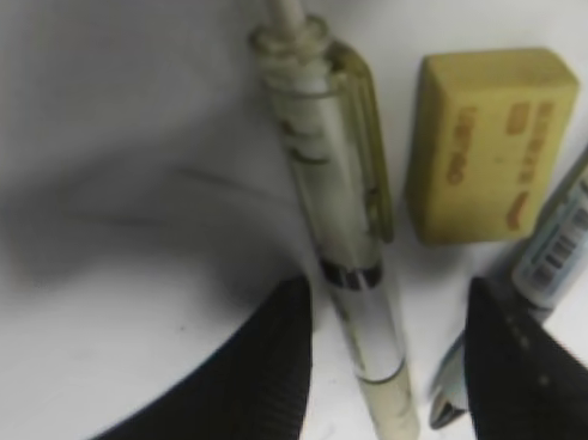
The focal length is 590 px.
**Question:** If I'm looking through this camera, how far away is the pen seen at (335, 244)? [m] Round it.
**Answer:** Roughly 0.10 metres from the viewpoint.

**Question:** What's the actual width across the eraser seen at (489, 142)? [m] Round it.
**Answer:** I'd say 0.02 metres.

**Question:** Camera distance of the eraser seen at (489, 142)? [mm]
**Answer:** Depth: 87 millimetres.

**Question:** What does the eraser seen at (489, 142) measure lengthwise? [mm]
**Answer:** Around 33 millimetres, longest side.

